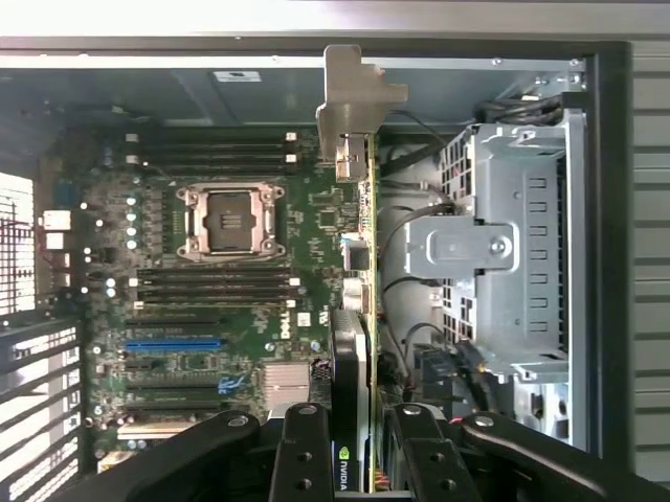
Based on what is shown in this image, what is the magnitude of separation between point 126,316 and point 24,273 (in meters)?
0.090

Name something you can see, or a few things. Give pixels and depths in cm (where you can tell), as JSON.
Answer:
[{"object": "metal drive cage", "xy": [513, 263], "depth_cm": 32.2}, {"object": "CPU socket", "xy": [231, 220], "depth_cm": 39.3}, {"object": "gpu", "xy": [361, 263]}, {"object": "green motherboard", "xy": [210, 294], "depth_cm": 39.2}]

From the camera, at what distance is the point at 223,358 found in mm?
395

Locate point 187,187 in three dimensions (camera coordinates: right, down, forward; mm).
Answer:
(-140, -65, 393)

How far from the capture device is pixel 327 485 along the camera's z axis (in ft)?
0.241

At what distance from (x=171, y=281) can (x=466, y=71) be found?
30.7 cm

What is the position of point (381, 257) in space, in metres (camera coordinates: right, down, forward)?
(0.046, 0.002, 0.404)

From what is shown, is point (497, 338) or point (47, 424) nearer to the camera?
point (497, 338)

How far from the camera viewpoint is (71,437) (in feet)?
1.223

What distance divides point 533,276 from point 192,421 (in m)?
0.333

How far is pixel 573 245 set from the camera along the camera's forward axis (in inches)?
10.01

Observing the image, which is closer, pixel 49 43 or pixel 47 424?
pixel 49 43

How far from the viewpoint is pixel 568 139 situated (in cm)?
25.5

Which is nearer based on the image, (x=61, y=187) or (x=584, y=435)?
(x=584, y=435)

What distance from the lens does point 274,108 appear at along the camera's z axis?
13.75 inches

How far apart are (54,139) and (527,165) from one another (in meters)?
0.390

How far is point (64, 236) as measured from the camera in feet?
1.201

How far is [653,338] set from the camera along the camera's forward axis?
40.0 centimetres
